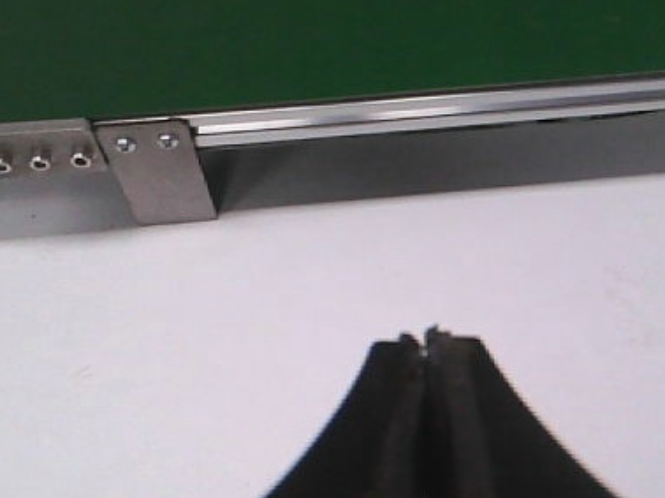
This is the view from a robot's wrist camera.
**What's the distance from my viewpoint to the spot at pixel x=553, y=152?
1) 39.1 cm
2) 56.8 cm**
1

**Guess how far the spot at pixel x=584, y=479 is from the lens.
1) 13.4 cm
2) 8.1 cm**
2

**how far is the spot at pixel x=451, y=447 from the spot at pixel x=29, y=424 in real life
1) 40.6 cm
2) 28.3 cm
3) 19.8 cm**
2

